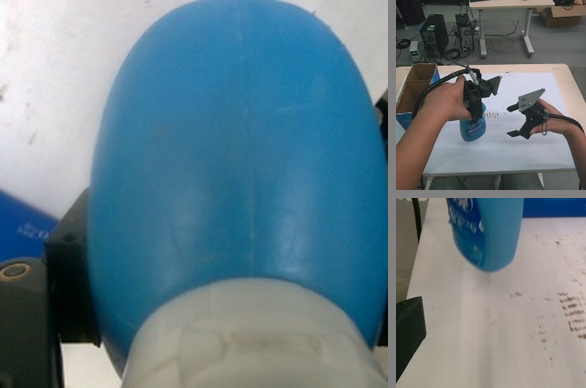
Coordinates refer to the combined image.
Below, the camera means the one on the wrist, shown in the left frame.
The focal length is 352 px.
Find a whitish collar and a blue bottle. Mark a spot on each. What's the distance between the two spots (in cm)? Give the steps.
Whitish collar: pixel (249, 348), depth ≈ 4.7 cm
Blue bottle: pixel (241, 162), depth ≈ 6.5 cm
Offset across the image ≈ 2.7 cm
Depth offset = 6.5 - 4.7 = 1.8 cm
Straight-line distance = √(offset across the image² + depth offset²) = √(2.7² + 1.8²) = 3.2 cm
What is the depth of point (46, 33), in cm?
25.7
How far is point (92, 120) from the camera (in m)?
0.28
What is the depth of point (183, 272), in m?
0.06
